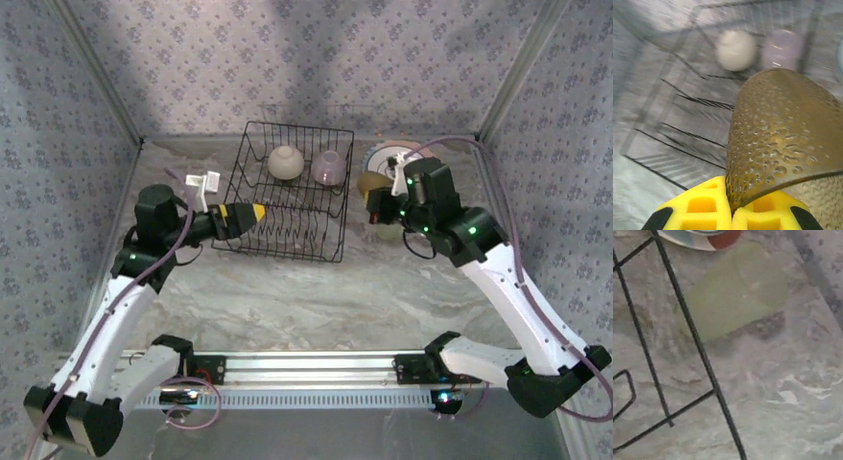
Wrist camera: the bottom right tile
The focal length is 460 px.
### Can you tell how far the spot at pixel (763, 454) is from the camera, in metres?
About 0.537 m from the camera.

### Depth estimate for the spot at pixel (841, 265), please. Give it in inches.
Around 33.4 in.

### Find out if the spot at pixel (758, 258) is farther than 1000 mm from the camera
Nope

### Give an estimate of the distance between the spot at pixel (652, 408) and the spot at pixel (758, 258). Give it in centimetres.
Estimated: 18.6 cm.

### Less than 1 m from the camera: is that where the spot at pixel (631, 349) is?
Yep

